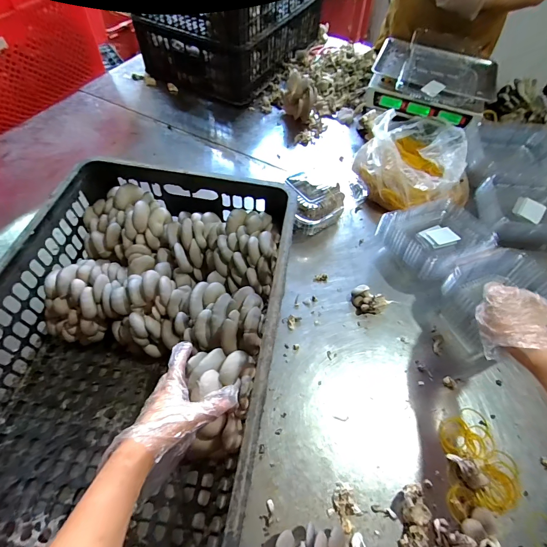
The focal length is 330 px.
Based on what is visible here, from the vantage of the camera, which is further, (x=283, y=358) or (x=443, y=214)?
(x=443, y=214)

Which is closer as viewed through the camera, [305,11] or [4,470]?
[4,470]

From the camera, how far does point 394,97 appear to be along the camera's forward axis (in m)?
0.896

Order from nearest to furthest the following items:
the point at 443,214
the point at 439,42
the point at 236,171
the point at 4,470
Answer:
the point at 4,470, the point at 443,214, the point at 236,171, the point at 439,42

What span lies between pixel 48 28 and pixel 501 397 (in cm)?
138.4

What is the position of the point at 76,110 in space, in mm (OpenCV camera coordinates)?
(-548, -454, 908)

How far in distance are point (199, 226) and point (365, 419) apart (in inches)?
16.79

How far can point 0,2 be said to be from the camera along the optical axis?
0.772 m

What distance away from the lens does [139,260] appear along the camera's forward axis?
55.9 centimetres

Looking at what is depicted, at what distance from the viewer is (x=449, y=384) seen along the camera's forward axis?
54.2 cm

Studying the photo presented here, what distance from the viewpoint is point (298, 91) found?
0.841 meters

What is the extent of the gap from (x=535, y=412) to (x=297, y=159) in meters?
0.711

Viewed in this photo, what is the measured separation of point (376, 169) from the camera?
749 millimetres

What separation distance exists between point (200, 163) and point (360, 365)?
618mm

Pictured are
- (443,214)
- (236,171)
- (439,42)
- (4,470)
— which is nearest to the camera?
(4,470)

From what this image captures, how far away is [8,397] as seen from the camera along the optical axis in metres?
0.492

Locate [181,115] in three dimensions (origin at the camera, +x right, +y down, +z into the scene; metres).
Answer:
(-0.263, -0.452, 0.935)

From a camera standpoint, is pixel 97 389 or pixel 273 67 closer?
pixel 97 389

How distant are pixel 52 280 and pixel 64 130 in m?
0.562

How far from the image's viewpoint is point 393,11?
43.39 inches

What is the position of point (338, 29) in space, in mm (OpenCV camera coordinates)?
(349, -1304, 1745)

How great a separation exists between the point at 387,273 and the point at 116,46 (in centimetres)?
251.7

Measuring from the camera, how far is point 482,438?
0.506 m
